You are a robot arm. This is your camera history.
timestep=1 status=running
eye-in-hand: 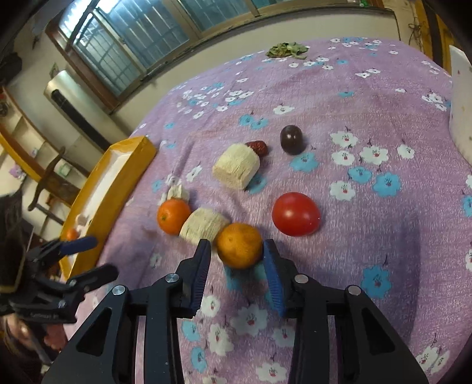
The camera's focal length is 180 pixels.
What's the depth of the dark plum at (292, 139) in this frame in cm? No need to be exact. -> approx. 15 cm
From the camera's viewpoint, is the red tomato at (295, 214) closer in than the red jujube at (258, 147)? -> yes
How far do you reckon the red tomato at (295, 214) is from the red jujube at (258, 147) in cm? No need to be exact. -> approx. 9 cm
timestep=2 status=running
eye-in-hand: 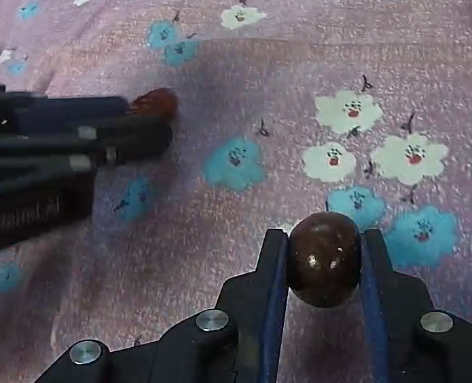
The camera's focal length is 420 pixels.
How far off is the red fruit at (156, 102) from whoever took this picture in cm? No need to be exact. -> approx. 19 cm
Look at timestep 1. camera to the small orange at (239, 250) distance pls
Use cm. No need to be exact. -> approx. 11 cm
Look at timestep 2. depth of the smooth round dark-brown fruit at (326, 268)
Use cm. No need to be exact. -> approx. 11 cm
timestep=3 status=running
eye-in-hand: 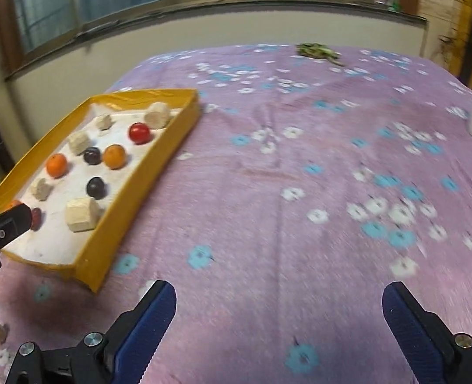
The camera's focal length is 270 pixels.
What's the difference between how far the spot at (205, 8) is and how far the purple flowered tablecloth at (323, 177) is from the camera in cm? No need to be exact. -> approx. 86 cm
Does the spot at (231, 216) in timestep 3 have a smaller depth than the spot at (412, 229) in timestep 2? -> no
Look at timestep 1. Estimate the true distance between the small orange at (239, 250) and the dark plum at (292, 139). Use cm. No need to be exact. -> approx. 10 cm
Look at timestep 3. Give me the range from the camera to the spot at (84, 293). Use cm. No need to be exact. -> approx. 20 cm
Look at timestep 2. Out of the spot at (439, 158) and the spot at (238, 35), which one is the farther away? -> the spot at (238, 35)
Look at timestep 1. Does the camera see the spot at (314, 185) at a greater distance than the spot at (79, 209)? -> no
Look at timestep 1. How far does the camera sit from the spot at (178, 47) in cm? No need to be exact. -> approx. 103 cm
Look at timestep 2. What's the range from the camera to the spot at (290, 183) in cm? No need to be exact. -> approx. 16 cm
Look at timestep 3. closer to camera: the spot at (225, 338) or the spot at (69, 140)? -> the spot at (225, 338)
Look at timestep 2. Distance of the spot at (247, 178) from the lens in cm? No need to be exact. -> approx. 17 cm
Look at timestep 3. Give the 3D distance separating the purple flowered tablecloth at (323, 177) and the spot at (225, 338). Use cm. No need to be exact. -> approx. 19 cm
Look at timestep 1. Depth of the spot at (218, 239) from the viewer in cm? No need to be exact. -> approx. 12 cm
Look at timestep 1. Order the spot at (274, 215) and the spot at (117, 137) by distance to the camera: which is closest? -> the spot at (274, 215)
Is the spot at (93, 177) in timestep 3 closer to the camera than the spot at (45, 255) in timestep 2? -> no
